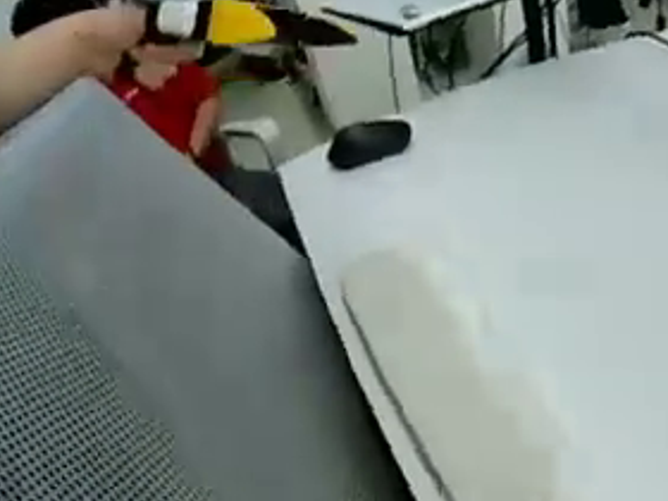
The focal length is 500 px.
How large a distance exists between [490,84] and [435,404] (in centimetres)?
50.4

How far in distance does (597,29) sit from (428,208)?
206.4cm

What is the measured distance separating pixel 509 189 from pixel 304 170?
26.9cm

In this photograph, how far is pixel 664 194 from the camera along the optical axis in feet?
1.226

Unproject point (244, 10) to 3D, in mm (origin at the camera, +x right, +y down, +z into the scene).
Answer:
(-65, -154, 299)

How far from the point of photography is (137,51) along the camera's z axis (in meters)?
0.369

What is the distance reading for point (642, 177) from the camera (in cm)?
40.0

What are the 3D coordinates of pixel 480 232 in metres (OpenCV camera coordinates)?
(0.124, -0.016, 0.418)

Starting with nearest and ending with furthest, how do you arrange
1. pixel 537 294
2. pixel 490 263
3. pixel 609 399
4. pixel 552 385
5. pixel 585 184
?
1. pixel 609 399
2. pixel 552 385
3. pixel 537 294
4. pixel 490 263
5. pixel 585 184

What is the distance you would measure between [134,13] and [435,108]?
0.417 meters

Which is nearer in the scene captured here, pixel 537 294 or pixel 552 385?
pixel 552 385

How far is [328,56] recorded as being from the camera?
2203 millimetres

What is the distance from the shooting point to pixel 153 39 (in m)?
0.340

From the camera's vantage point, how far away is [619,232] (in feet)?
1.181

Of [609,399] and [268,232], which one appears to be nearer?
[609,399]

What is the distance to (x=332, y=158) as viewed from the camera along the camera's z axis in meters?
0.589

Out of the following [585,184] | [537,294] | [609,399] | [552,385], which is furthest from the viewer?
[585,184]

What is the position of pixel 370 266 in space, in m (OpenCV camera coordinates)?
(0.032, 0.013, 0.436)

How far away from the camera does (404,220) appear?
18.45 inches

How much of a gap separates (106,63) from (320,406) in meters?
0.323

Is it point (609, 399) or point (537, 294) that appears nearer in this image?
point (609, 399)

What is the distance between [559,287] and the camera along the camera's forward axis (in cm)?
34.0

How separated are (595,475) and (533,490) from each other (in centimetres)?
3.6
